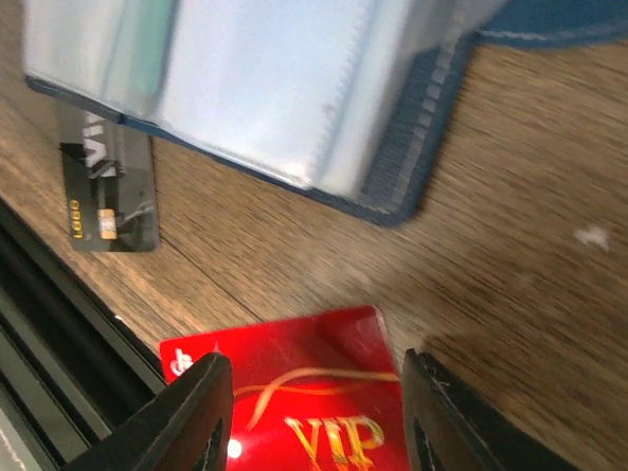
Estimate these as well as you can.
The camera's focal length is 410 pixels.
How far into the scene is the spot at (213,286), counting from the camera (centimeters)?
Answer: About 12.9cm.
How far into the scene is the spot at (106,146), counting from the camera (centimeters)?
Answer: About 14.7cm.
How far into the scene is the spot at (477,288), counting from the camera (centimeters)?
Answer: About 8.9cm.
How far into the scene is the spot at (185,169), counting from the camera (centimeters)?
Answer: About 13.0cm.
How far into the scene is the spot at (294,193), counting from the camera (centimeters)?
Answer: About 11.0cm.
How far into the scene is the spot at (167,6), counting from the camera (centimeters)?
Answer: About 11.0cm.
